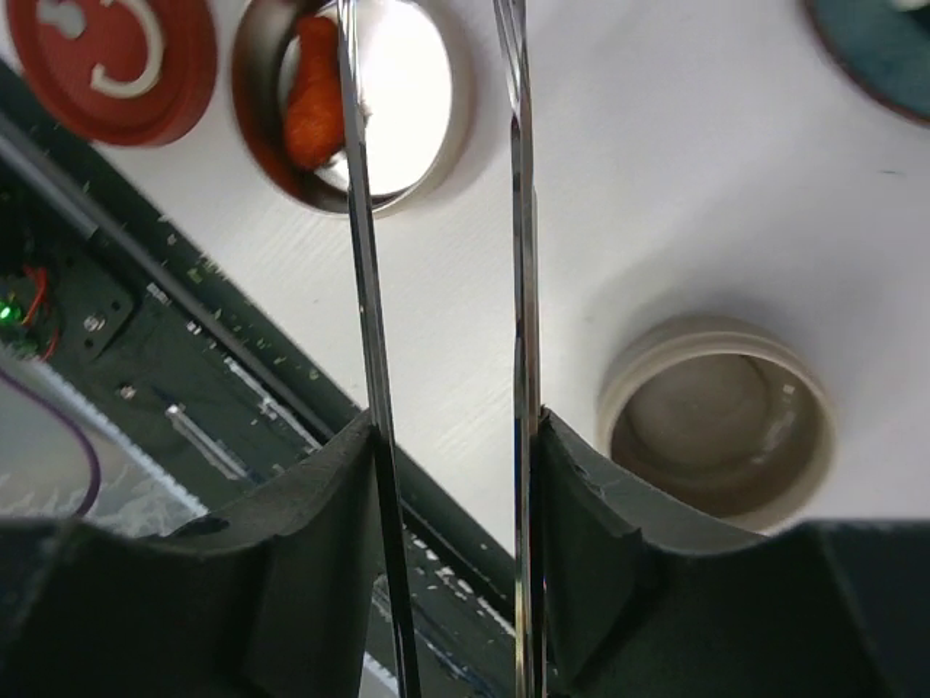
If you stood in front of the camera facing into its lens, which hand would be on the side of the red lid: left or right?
right
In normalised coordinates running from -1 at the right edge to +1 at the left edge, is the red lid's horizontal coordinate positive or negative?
positive
